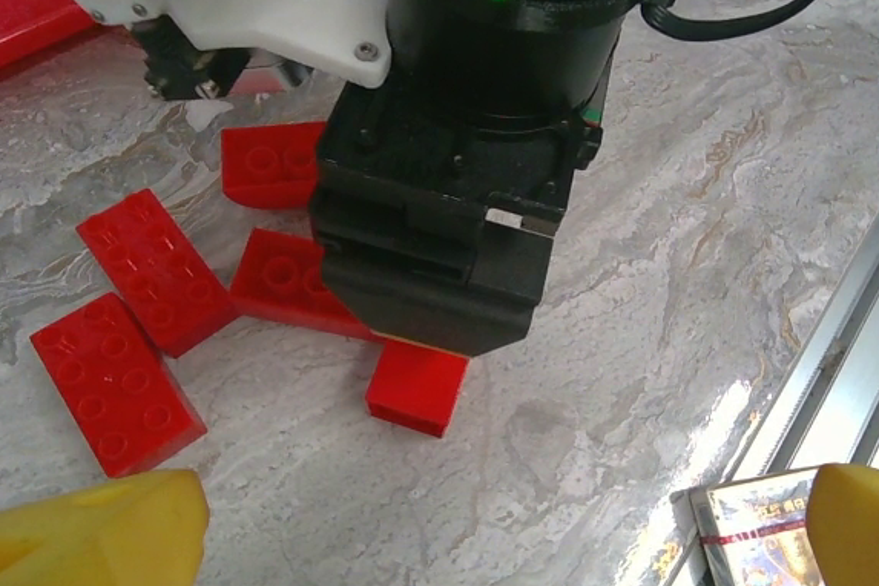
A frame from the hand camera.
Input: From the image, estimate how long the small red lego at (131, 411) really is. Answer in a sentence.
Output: Physically, the small red lego at (131, 411) is about 6.6 cm in length.
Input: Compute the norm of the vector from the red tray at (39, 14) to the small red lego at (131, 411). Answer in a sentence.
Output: Taking depth into account, the red tray at (39, 14) and the small red lego at (131, 411) are 18.1 cm apart.
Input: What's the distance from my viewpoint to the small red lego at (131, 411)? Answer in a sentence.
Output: The small red lego at (131, 411) appears at a camera distance of 21.4 cm.
